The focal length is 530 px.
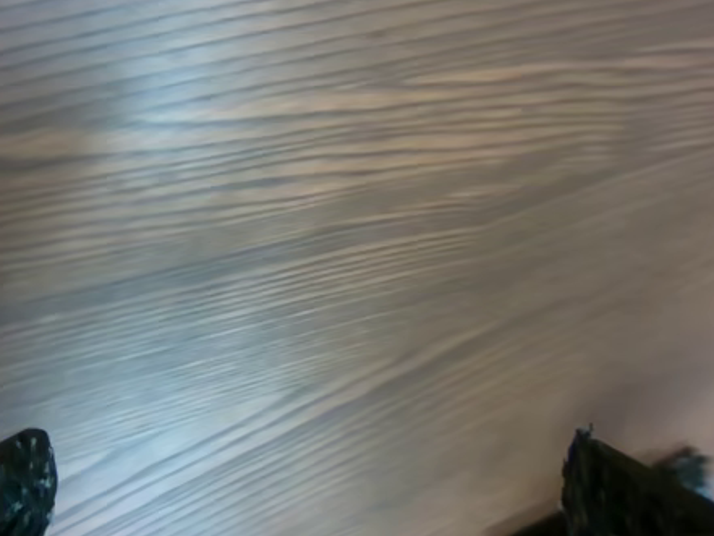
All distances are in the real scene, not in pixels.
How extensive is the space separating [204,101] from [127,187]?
0.176 feet

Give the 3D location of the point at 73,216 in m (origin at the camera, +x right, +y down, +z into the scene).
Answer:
(-0.128, -0.023, 0.228)

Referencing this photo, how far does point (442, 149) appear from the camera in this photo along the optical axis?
307mm

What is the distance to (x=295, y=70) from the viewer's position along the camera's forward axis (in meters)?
0.26

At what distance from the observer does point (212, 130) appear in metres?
0.25

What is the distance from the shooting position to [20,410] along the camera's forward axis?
0.784 feet

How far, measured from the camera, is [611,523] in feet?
0.28

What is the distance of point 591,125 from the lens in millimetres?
354

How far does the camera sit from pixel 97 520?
273mm

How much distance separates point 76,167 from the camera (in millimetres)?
223

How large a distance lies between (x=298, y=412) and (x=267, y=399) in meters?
0.02

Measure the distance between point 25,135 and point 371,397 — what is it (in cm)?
23.8

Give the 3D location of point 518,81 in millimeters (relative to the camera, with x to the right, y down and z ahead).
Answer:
(94, -109, 318)

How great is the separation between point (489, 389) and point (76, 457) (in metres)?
0.27

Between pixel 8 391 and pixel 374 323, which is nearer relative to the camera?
pixel 8 391

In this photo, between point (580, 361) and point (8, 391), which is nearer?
point (8, 391)

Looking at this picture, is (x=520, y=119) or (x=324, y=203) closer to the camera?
(x=324, y=203)

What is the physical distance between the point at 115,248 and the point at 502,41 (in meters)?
0.24

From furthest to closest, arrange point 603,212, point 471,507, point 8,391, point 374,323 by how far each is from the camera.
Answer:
point 471,507, point 603,212, point 374,323, point 8,391

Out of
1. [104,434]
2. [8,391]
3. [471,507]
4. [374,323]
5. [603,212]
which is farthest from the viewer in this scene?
[471,507]

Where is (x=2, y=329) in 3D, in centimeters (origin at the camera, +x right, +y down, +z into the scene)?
(-16.2, 2.8, 22.7)

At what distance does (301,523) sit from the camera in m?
0.34
